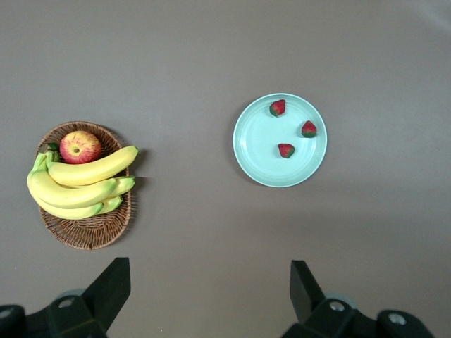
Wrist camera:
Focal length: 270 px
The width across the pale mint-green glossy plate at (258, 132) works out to 0.197 m.
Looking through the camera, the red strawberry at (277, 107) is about 0.566 m away.
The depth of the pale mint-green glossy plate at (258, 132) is 0.597 m.
